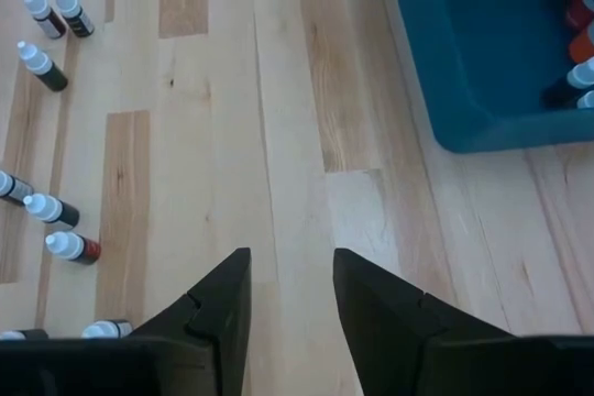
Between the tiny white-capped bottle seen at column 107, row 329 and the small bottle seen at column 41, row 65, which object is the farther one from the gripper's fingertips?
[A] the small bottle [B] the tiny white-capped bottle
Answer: A
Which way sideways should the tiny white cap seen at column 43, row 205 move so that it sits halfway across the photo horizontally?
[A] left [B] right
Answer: B
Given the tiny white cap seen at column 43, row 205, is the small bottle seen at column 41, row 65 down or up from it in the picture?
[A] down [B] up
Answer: B
